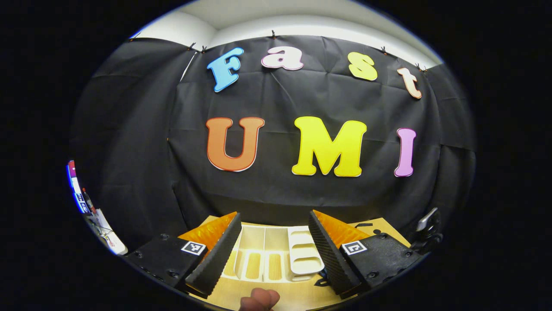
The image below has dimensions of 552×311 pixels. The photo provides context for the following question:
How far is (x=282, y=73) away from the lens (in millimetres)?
626

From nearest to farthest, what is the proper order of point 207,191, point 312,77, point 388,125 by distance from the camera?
point 388,125, point 312,77, point 207,191

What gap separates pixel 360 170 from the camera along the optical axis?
56.2 centimetres

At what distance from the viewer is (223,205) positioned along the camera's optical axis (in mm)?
691

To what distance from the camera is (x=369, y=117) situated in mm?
535

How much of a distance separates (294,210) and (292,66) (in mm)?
883

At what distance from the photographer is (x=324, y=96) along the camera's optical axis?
590 mm

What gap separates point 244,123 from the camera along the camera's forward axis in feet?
2.204

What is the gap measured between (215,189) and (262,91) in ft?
2.191

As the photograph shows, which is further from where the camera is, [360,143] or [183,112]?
[183,112]

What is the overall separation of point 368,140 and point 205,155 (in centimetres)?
87.8

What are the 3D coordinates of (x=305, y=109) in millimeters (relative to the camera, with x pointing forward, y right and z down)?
(613, 145, -258)

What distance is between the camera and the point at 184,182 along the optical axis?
743 millimetres

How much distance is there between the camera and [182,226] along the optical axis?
0.725 metres

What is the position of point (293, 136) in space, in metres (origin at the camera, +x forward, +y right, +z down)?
(0.627, 0.084, -0.110)

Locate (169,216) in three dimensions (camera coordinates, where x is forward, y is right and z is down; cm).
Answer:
(65.2, -74.7, 47.2)

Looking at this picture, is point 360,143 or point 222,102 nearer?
point 360,143

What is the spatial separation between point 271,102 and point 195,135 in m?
0.500

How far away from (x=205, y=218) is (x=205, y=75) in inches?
42.82

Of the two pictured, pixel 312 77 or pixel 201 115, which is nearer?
pixel 312 77

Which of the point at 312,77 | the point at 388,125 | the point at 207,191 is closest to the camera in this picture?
the point at 388,125

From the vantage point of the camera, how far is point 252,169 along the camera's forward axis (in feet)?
2.181

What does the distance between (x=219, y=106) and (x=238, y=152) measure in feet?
1.101
